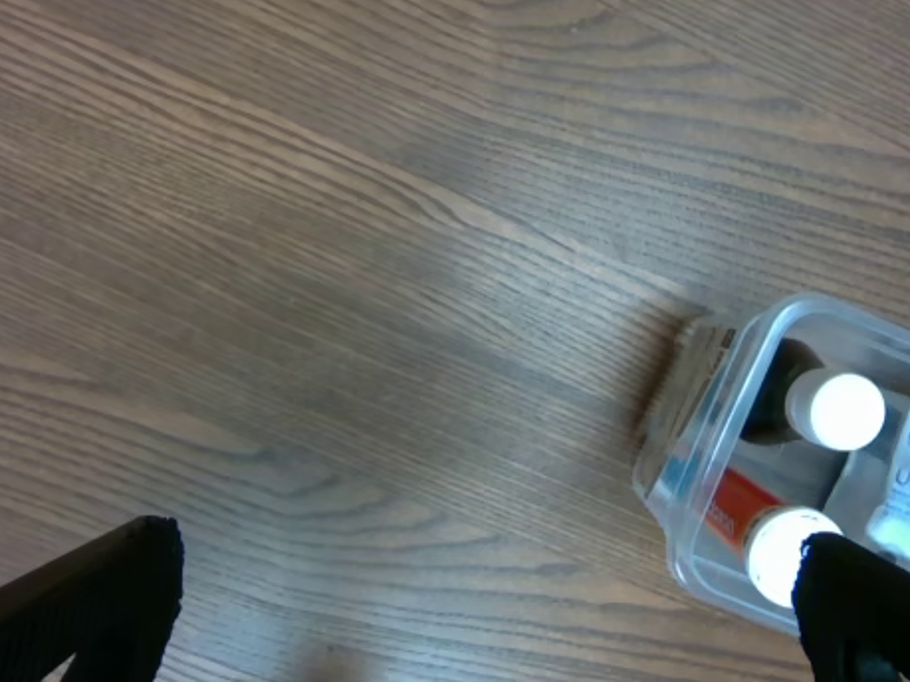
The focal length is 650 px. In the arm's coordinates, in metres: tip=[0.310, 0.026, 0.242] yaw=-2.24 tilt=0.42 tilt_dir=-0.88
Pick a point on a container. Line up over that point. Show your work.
Container: pixel (825, 480)
Spot straight below the gripper: (440, 368)
Error right in the image: about 0.221 m
Error up in the image: about -0.065 m
Image right, in the arm's axes = (cos(yaw), sin(yaw)) = (cos(-2.24), sin(-2.24)) = (-0.620, -0.784)
Image up, in the arm's axes = (-sin(yaw), cos(yaw)) = (0.784, -0.620)
Move = error right * image right + error up * image up = 0.221 * (-0.620, -0.784) + (-0.065) * (0.784, -0.620) = (-0.188, -0.133) m
Target = tip + move = (0.310, 0.026) + (-0.188, -0.133) = (0.122, -0.107) m
Distance to move = sqrt((-0.188)^2 + (-0.133)^2) = 0.230 m
Lined up before moving (within 0.02 m)? 0.230 >= 0.02, so no
